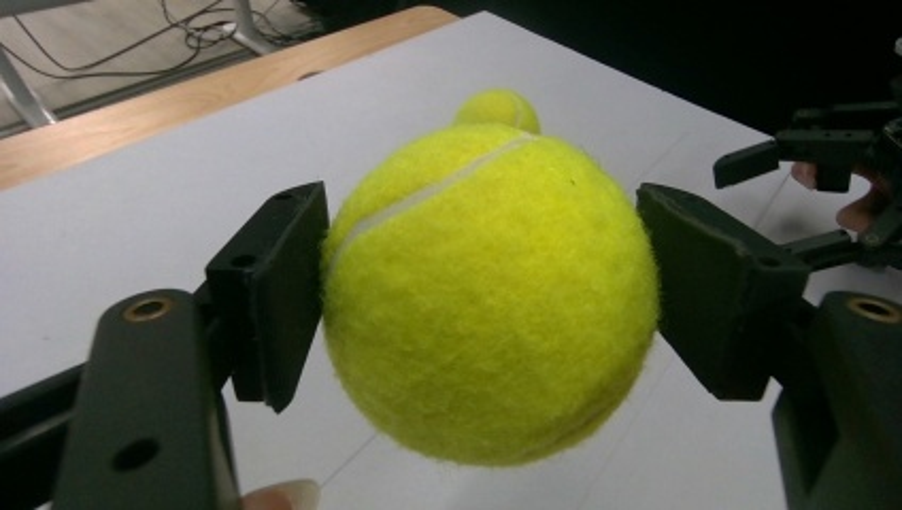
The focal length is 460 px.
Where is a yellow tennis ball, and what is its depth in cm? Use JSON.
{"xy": [496, 105], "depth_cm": 32.3}
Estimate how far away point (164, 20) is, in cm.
200.0
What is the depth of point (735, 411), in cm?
25.3
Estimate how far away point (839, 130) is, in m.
0.294
